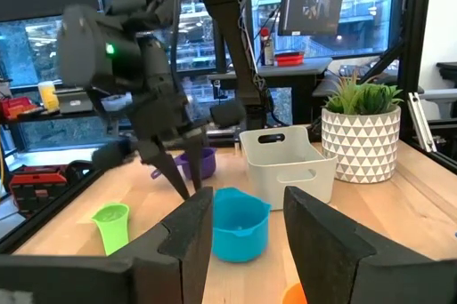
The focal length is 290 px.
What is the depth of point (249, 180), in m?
0.459
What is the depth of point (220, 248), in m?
0.344
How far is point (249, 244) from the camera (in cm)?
33.3
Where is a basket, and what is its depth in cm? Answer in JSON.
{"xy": [284, 152], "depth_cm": 62.0}
